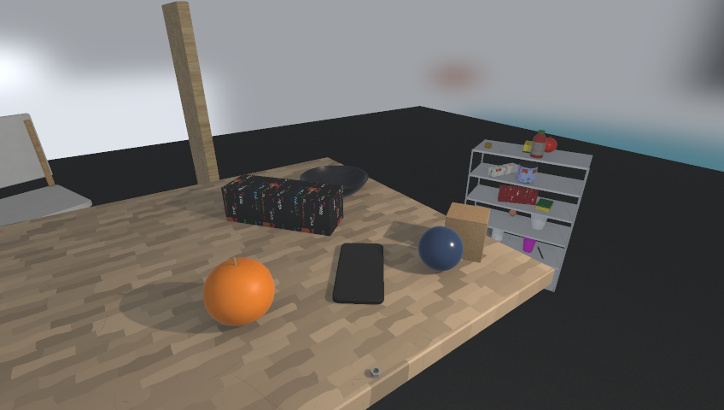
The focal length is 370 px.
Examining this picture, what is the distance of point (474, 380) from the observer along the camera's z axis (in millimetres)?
1427

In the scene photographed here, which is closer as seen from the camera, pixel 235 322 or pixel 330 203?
pixel 235 322

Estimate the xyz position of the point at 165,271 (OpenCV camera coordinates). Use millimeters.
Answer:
(-294, 99, 547)

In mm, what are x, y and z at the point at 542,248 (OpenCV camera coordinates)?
(1003, 240, 2031)

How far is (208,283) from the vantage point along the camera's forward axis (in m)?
0.42

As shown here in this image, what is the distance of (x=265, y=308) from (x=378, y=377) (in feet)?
0.50

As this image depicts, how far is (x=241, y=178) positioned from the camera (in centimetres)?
70.0

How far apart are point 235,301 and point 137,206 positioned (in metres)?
0.48

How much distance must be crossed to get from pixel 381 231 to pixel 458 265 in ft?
0.51

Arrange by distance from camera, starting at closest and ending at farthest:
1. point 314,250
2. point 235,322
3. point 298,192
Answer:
point 235,322 < point 314,250 < point 298,192

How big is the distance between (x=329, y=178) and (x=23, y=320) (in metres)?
0.57

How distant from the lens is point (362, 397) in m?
0.37

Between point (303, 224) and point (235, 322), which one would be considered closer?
point (235, 322)

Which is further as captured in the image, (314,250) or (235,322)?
(314,250)

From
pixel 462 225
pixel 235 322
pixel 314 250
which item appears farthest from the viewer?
pixel 314 250

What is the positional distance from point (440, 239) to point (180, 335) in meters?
0.35

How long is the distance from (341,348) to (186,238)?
14.56 inches

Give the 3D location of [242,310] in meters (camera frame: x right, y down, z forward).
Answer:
(-0.134, 0.118, 0.410)

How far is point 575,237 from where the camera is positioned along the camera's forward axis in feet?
7.93

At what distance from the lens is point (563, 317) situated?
1744 mm

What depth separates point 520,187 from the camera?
1.90 meters

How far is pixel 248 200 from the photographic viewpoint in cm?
65.7

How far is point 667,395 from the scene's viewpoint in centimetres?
136.9
